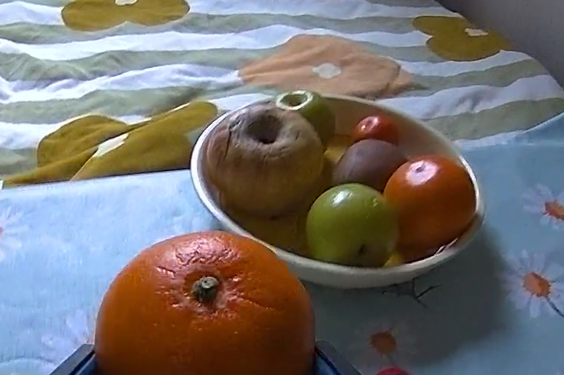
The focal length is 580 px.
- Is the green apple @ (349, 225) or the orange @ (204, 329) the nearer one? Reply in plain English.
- The nearer one is the orange.
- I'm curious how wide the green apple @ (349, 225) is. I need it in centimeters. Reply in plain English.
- Around 5.4 centimeters, I'd say.
